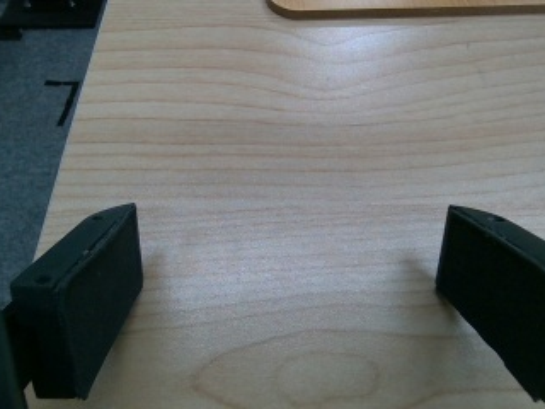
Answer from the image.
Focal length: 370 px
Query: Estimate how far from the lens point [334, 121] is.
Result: 12.9 cm
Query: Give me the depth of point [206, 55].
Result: 14.4 cm
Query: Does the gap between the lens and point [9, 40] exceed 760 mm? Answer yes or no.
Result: yes
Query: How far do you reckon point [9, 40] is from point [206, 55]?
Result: 133.0 cm
